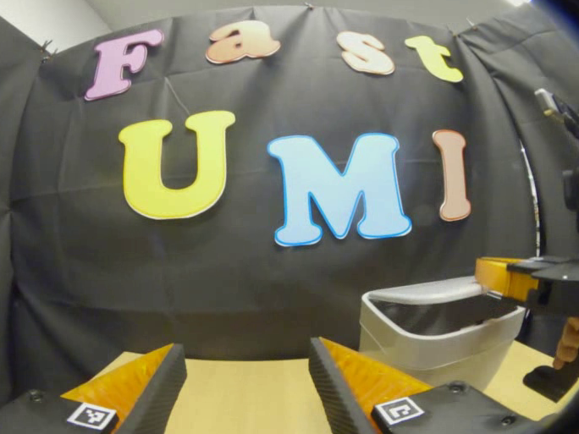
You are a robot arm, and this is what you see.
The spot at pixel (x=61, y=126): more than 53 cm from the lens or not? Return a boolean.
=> True
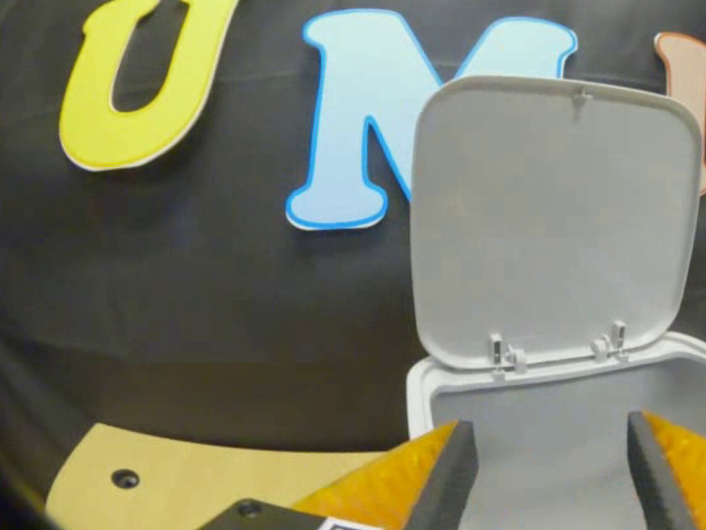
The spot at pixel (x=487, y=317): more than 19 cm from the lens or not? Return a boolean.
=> True
